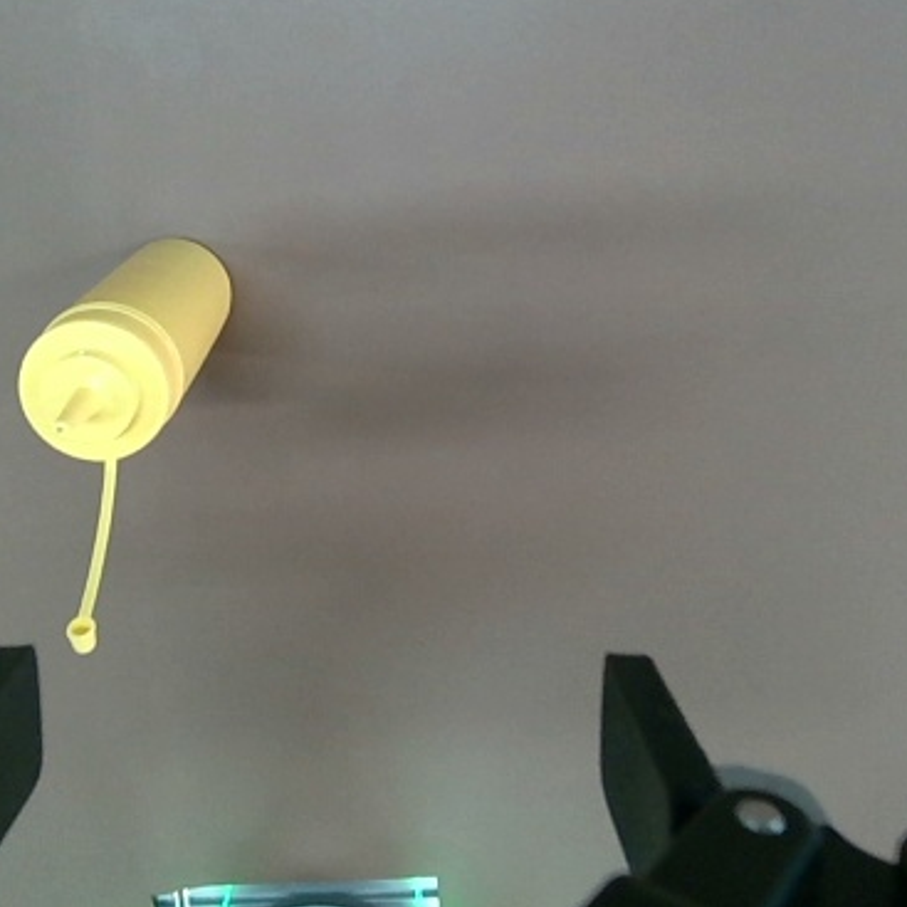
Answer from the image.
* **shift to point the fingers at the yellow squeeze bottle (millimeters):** left by 102 and up by 14
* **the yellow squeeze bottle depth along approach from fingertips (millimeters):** 220
